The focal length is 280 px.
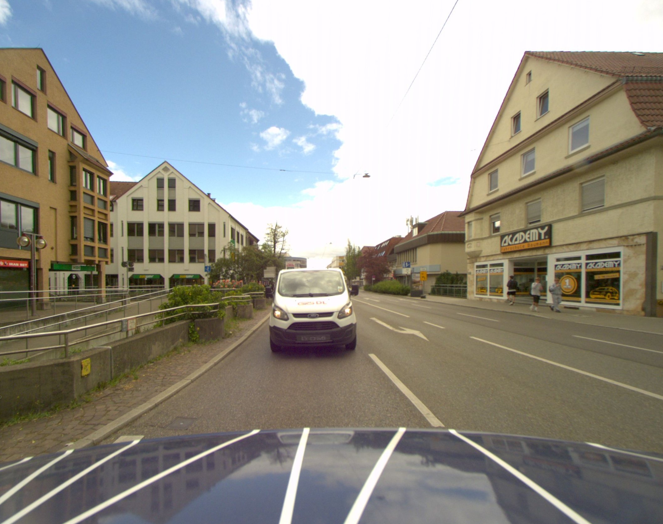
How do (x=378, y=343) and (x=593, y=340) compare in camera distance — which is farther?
(x=593, y=340)

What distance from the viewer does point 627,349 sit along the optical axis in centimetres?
740

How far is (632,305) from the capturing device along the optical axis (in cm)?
1288

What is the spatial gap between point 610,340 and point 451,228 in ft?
107

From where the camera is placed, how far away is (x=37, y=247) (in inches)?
509

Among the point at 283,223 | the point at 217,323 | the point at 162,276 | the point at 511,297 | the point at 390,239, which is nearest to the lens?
the point at 217,323

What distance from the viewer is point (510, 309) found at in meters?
16.9

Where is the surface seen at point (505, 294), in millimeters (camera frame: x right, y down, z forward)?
(11708, 2319, 20399)

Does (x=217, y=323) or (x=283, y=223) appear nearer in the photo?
(x=217, y=323)

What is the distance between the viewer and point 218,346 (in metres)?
7.12

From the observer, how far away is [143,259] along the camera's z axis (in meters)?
34.4

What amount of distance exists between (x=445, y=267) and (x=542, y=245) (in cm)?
2171

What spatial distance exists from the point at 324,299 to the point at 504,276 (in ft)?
59.8

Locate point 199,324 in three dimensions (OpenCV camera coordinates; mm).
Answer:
(-3509, 1638, 7046)

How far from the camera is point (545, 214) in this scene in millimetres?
17566

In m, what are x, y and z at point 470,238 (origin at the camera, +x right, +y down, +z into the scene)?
(11.08, -1.78, 24.29)

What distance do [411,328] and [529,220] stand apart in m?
13.8

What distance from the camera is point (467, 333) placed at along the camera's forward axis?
9082 mm

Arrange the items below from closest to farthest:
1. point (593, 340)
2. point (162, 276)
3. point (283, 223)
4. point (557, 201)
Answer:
1. point (593, 340)
2. point (557, 201)
3. point (162, 276)
4. point (283, 223)

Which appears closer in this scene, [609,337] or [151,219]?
[609,337]

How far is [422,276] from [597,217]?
14.3 meters

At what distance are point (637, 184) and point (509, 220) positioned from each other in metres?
7.32

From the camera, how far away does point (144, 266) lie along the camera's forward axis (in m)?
34.1
